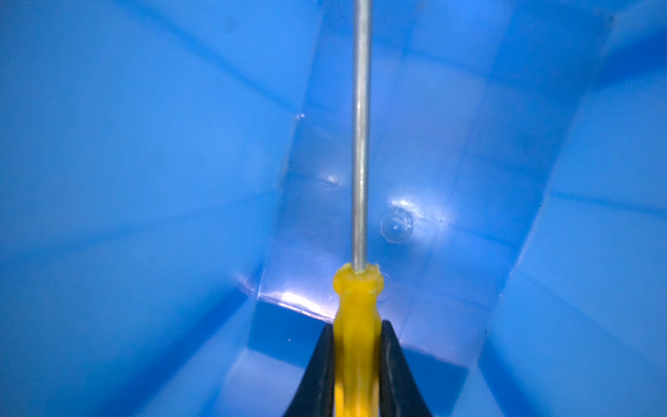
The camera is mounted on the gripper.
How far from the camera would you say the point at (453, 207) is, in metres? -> 0.115 m
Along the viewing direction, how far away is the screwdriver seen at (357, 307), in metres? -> 0.078 m
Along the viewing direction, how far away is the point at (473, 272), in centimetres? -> 12.1 cm
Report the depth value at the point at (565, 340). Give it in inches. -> 3.8 in
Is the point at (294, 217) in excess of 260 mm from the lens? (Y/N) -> N
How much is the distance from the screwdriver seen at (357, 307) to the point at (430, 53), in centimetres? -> 10.4 cm
